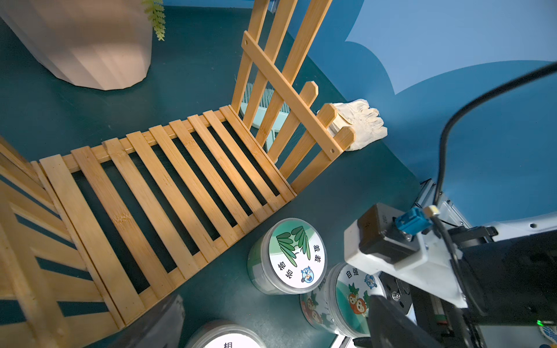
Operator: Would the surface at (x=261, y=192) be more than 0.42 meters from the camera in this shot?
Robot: No.
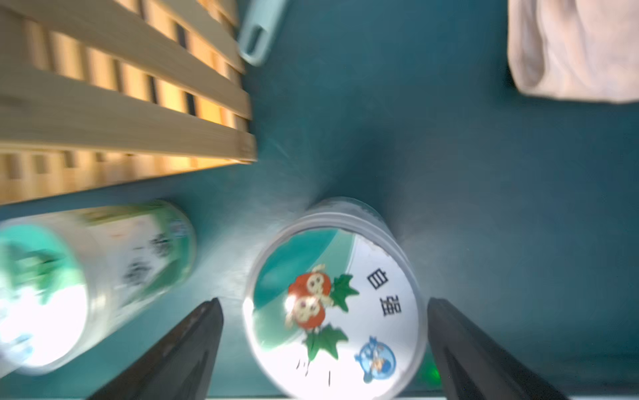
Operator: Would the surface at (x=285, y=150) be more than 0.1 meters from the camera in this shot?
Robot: Yes.
